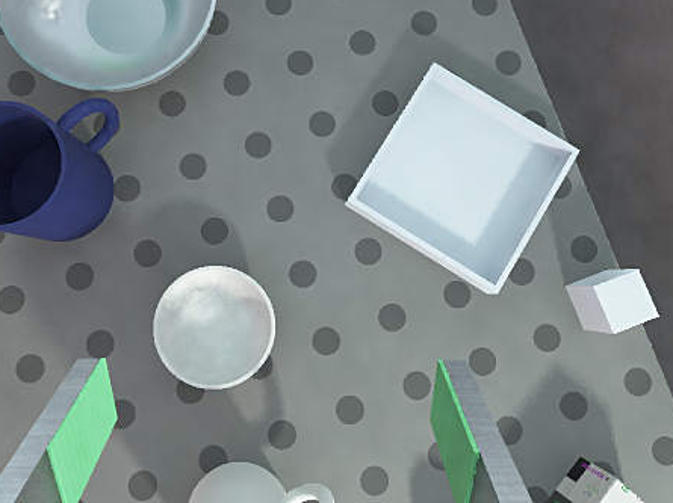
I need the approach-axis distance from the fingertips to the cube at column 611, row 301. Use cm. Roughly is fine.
20 centimetres.
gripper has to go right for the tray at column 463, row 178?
Yes.
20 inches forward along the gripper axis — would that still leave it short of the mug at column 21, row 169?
No.
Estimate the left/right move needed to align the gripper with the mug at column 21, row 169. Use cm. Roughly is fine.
22 centimetres left.
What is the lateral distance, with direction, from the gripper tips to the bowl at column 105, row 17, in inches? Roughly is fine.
6 inches left.
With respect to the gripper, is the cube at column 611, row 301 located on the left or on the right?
Right.
